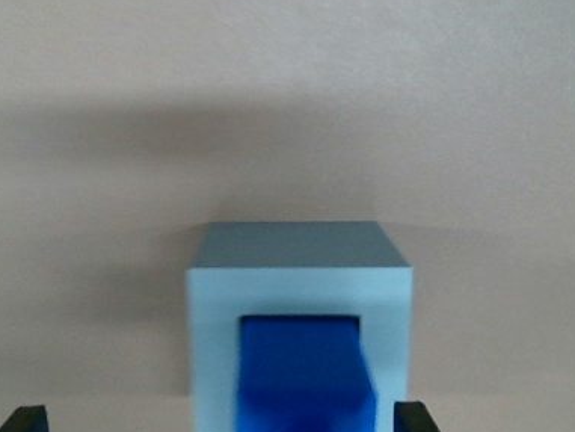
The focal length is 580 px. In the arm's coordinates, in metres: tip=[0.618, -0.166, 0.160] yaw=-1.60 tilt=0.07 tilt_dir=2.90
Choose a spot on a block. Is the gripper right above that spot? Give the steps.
Block: pixel (305, 393)
Going straight down, the gripper lands at: (243, 288)
Error right in the picture ≈ 0.022 m
Error up in the picture ≈ -0.016 m
Picture right, in the arm's axes = (cos(yaw), sin(yaw)) = (cos(-1.60), sin(-1.60)) = (-0.029, -1.000)
Picture up, in the arm's axes = (-sin(yaw), cos(yaw)) = (1.000, -0.029)
Move = error right × picture right + error up × picture up = 0.022 × (-0.029, -1.000) + (-0.016) × (1.000, -0.029) = (-0.017, -0.022) m
Target = tip + move = (0.618, -0.166) + (-0.017, -0.022) = (0.601, -0.188) m
Distance to move = √((-0.017)² + (-0.022)²) = 0.028 m
Lined up (within 0.02 m)? 0.028 ≥ 0.02, so no
